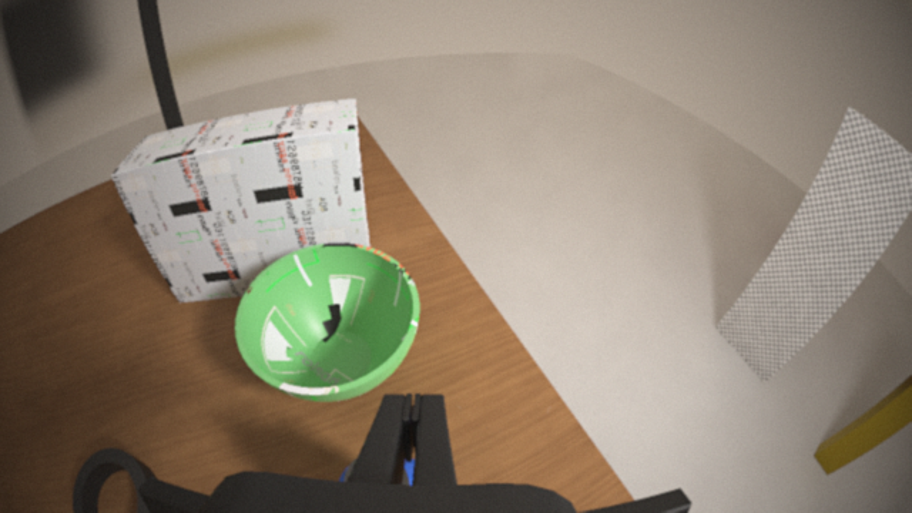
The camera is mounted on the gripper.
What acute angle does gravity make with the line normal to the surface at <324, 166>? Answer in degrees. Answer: 90
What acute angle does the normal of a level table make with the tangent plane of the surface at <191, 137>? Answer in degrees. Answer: 90
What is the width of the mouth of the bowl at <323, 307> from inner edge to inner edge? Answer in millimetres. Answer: 142
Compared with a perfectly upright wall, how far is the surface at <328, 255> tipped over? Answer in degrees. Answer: 11
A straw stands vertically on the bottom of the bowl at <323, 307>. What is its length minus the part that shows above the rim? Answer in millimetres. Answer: 76
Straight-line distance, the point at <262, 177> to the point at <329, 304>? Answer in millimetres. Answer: 136
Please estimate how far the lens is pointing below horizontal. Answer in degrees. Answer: 44
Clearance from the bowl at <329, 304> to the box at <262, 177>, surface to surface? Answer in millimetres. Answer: 21
